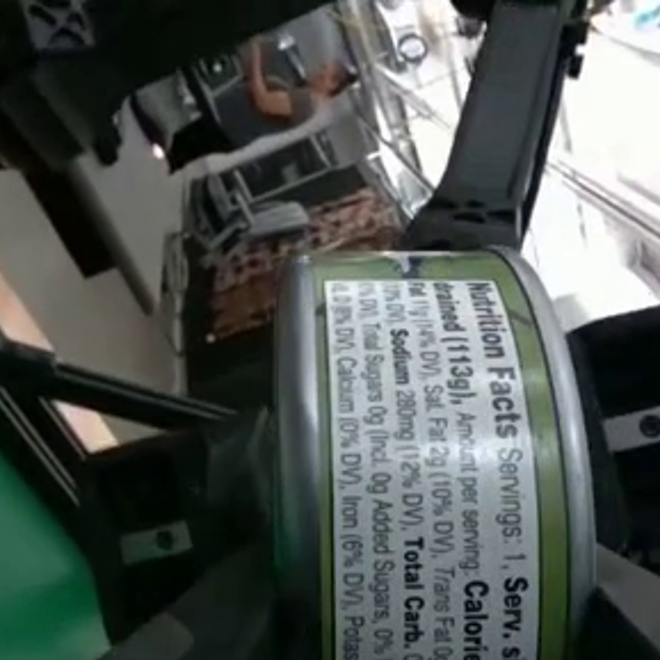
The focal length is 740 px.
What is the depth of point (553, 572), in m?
0.08
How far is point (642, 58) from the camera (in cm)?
398.7
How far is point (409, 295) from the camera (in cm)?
9.0
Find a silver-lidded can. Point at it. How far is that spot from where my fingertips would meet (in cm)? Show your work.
Where the fingertips would meet: at (415, 547), depth ≈ 11.0 cm
Silver-lidded can: at (435, 512), depth ≈ 7.8 cm
Forward = object depth - fingertip depth = 7.8 - 11.0 = -3.2 cm
Right of the fingertips ≈ -0.1 cm
Down from the fingertips ≈ -0.9 cm
Total distance = √(forward² + right² + down²) = √((-3.2)² + (-0.1)² + (-0.9)²) = 3.3 cm
